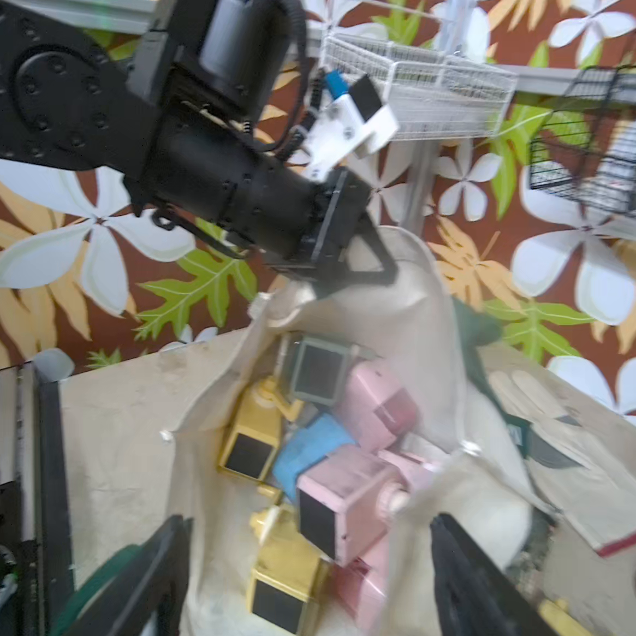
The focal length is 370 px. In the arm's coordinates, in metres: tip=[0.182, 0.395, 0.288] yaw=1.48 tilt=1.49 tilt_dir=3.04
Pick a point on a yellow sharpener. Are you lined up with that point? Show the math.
Yellow sharpener: pixel (290, 569)
Spot straight below the gripper: below the image
Gap right in the image ~ 0.002 m
Gap up in the image ~ 0.101 m
Image right, in the arm's axes = (cos(yaw), sin(yaw)) = (cos(1.48), sin(1.48)) = (0.091, 0.996)
Image up, in the arm's axes = (-sin(yaw), cos(yaw)) = (-0.996, 0.091)
Move = gap right * image right + gap up * image up = 0.002 * (0.091, 0.996) + 0.101 * (-0.996, 0.091) = (-0.100, 0.011) m
Target = tip + move = (0.182, 0.395) + (-0.100, 0.011) = (0.082, 0.406) m
Distance to move = sqrt((-0.100)**2 + 0.011**2) = 0.101 m
Lined up (within 0.02 m)? 0.101 >= 0.02, so no
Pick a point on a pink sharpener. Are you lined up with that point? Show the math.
Pink sharpener: pixel (377, 412)
Spot straight below the gripper: below the image
Gap right in the image ~ 0.081 m
Gap up in the image ~ 0.216 m
Image right, in the arm's axes = (cos(yaw), sin(yaw)) = (cos(1.48), sin(1.48)) = (0.091, 0.996)
Image up, in the arm's axes = (-sin(yaw), cos(yaw)) = (-0.996, 0.091)
Move = gap right * image right + gap up * image up = 0.081 * (0.091, 0.996) + 0.216 * (-0.996, 0.091) = (-0.208, 0.100) m
Target = tip + move = (0.182, 0.395) + (-0.208, 0.100) = (-0.026, 0.495) m
Distance to move = sqrt((-0.208)**2 + 0.100**2) = 0.231 m
Lined up (within 0.02 m)? 0.231 >= 0.02, so no
